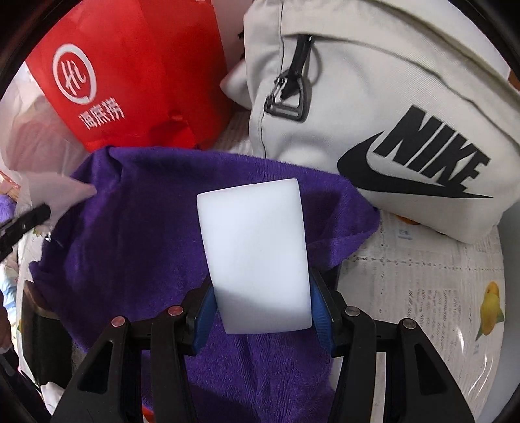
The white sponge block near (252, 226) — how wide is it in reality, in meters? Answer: roughly 0.049 meters
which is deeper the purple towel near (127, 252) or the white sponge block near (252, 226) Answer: the purple towel
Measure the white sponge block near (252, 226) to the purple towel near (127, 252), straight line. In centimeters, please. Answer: roughly 14.8 centimeters
